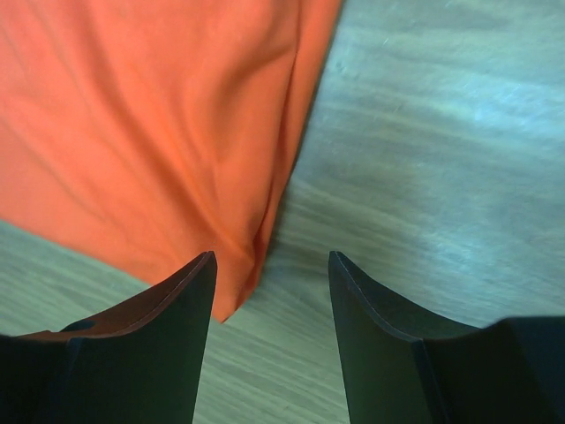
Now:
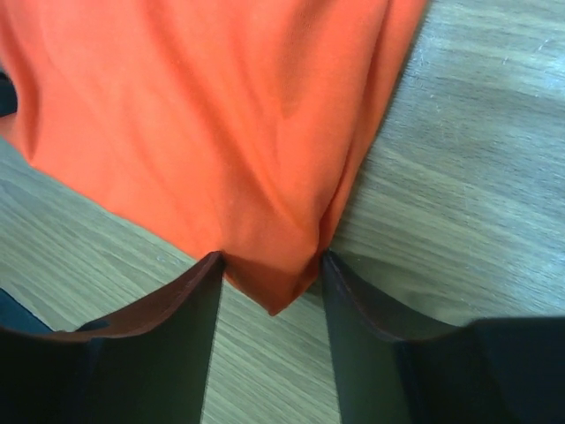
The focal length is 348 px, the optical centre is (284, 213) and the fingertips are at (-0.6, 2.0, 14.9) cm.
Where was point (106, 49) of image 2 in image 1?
[56, 104]
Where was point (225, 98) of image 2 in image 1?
[169, 146]
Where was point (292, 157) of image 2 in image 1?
[228, 193]
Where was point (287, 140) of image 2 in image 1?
[223, 179]
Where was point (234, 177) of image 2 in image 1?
[180, 210]
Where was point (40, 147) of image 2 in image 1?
out of view
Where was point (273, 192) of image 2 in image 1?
[214, 221]
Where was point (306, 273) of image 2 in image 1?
[247, 285]
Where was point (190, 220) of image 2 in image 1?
[141, 249]
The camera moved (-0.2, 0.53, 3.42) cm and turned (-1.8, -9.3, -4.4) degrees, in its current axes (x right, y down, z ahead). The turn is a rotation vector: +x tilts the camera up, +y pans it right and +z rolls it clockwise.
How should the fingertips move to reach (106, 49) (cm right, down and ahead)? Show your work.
In image 1: (56, 104)
Lens distortion: small
With the camera's turn undone = (56, 104) rotated by (1.8, 9.3, 4.4) degrees = (136, 88)
Disparity in y = 88 - 49 = 39 px
Pixels from centre = 88 - 213 = -125 px
Depth = (focal length × move down - pixels from centre × move ahead) / disparity = (348 × 0.53 - (-125) × 3.42) / 39 = (184.44 - (-427.5)) / 39 = 611.94 / 39 = 15.7 cm
Right of the camera ≈ -8.2 cm
Down from the camera ≈ -7.5 cm
Offset = (right, down, depth) - fingertips = (-8.2, -7.5, 15.7) - (-0.6, 2.0, 14.9) = (-7.6, -9.5, 0.8) cm
Between the fingers? no
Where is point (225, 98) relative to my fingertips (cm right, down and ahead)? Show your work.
In image 1: (169, 146)
Lens distortion: small
With the camera's turn undone = (169, 146) rotated by (1.8, 9.3, 4.4) degrees = (234, 131)
Disparity in y = 131 - 98 = 33 px
Pixels from centre = 131 - 213 = -82 px
Depth = (focal length × move down - pixels from centre × move ahead) / disparity = (348 × 0.53 - (-82) × 3.42) / 33 = (184.44 - (-280.44)) / 33 = 464.88 / 33 = 14.1 cm
Right of the camera = (x - centre x) × depth / focal length = (225 - 284) × 14.1 / 348 = -2.4 cm
Down from the camera = (y - centre y) × depth / focal length = (98 - 213) × 14.1 / 348 = -4.7 cm
Offset = (right, down, depth) - fingertips = (-2.4, -4.7, 14.1) - (-0.6, 2.0, 14.9) = (-1.8, -6.7, -0.8) cm
Between the fingers? no
